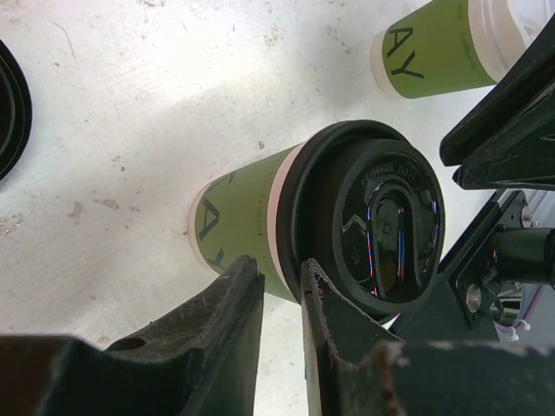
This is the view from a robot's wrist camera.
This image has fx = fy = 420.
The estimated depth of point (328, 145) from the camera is 17 cm.
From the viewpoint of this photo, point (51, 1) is 22 cm away.
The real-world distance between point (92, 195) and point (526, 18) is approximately 30 cm.
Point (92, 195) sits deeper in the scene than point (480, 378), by 19 cm.
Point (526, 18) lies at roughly 28 cm from the camera.
